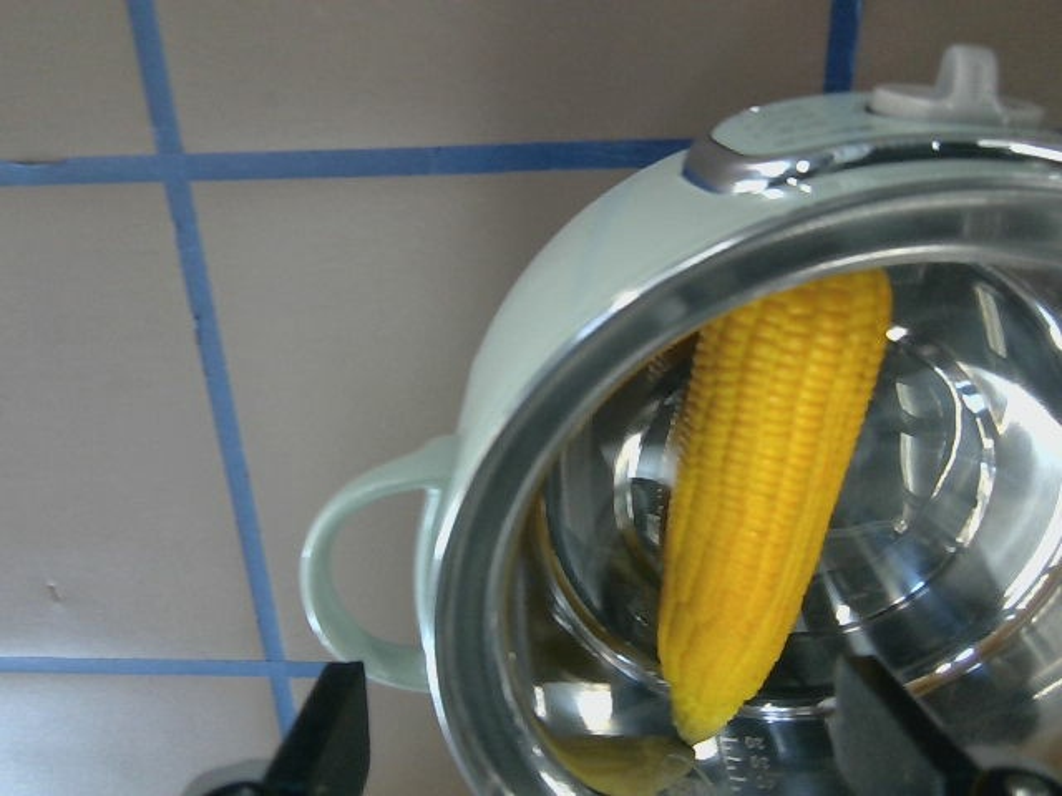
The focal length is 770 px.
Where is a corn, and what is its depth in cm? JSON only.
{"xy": [787, 365], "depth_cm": 20.6}
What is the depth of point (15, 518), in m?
0.35
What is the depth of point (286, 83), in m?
0.27
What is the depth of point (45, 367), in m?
0.32
